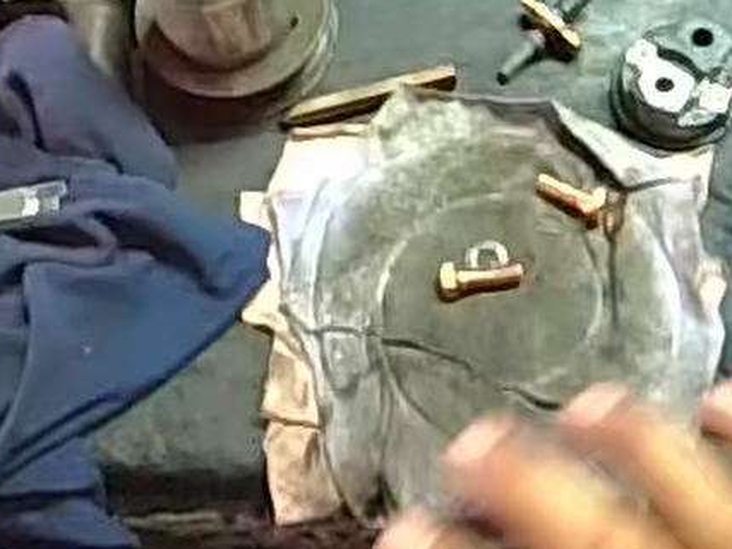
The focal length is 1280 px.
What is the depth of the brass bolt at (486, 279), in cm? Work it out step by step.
Endpoints: (436, 280), (522, 281)
Actual size ≈ 3.0 cm
Apparent size = √((522 − 436)² + (281 − 280)²) = 86 px
Distance from the camera = focal length × actual size ÷ apparent size = 1280 × 3.0 ÷ 86 = 44.7 cm
